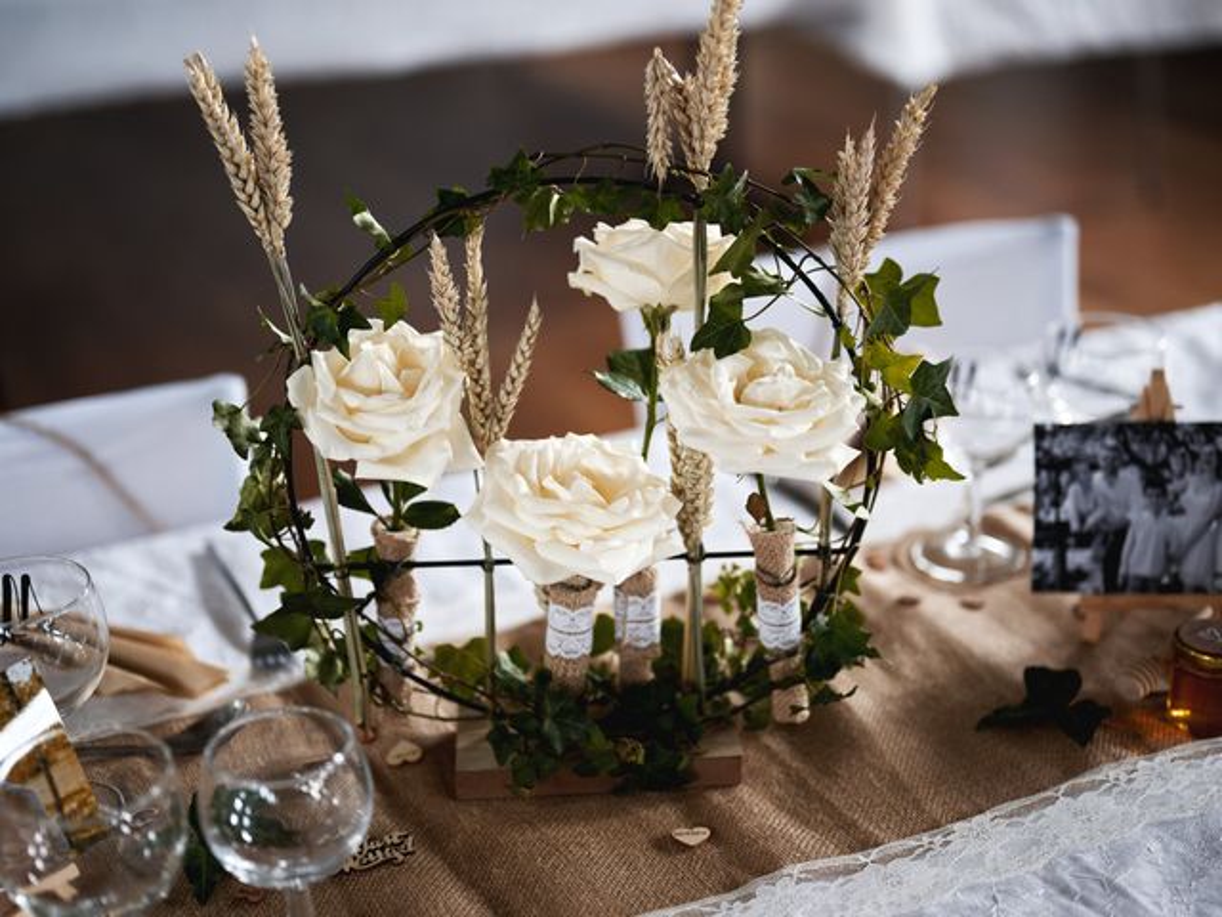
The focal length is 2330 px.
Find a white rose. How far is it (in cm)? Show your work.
Pixel: (573, 509)
Opposite edges: (480, 491), (674, 528)
Size in pixels = sqrt((674 - 480)^2 + (528 - 491)^2) = 197 px
True size ≈ 10.4 cm
Distance from the camera = focal length * true size / size in pixels = 2330 * 10.4 / 197 = 123.0 cm
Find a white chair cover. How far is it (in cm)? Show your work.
Pixel: (969, 287)
Opposite edges: (625, 337), (1075, 268)
Size in pixels = sqrt((1075 - 625)^2 + (337 - 268)^2) = 455 px
True size ≈ 40.1 cm
Distance from the camera = focal length * true size / size in pixels = 2330 * 40.1 / 455 = 205.3 cm
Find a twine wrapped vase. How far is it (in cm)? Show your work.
Pixel: (779, 616)
Opposite edges: (778, 520), (791, 723)
Size in pixels = sqrt((791 - 778)^2 + (723 - 520)^2) = 203 px
True size ≈ 11.8 cm
Distance from the camera = focal length * true size / size in pixels = 2330 * 11.8 / 203 = 135.4 cm
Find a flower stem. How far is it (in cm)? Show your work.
Pixel: (329, 512)
Opposite edges: (279, 256), (363, 730)
Size in pixels = sqrt((363 - 279)^2 + (730 - 256)^2) = 481 px
True size ≈ 28.1 cm
Distance from the camera = focal length * true size / size in pixels = 2330 * 28.1 / 481 = 136.1 cm
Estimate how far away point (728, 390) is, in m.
1.22
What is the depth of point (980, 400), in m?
1.60
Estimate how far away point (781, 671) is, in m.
1.41
